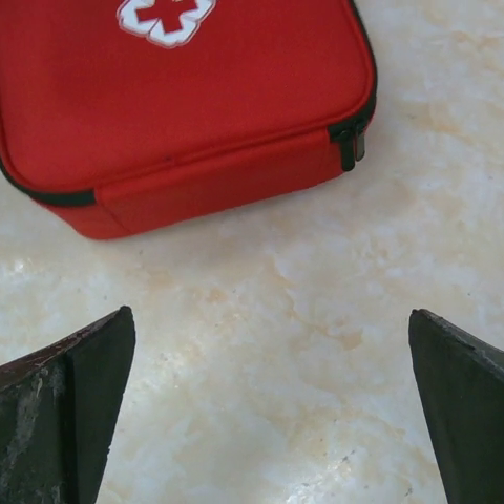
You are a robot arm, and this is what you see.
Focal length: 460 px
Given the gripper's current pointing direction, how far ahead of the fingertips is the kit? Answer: About 18.0 centimetres along the axis.
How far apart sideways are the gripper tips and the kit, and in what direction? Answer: Looks like 6.3 centimetres to the left.
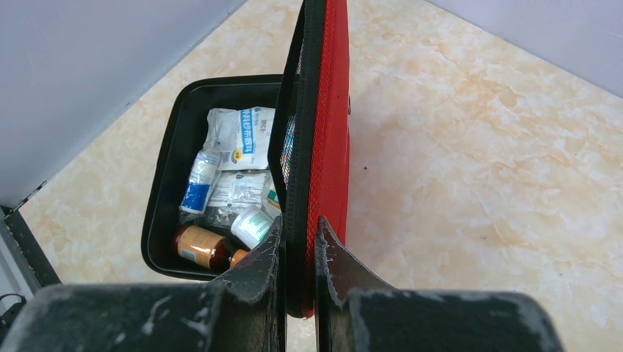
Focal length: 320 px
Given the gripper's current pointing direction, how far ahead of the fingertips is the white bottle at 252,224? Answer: About 12.4 centimetres along the axis.
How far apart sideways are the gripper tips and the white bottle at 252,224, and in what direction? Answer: Looks like 6.7 centimetres to the left.
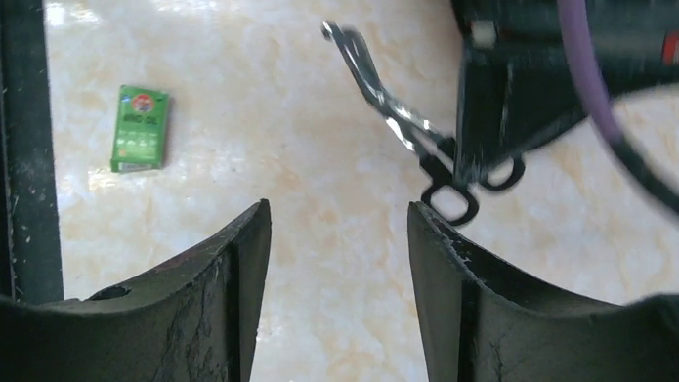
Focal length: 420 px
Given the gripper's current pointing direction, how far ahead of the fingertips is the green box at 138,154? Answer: About 12.5 centimetres along the axis.
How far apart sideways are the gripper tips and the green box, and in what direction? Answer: Looks like 15.7 centimetres to the left.
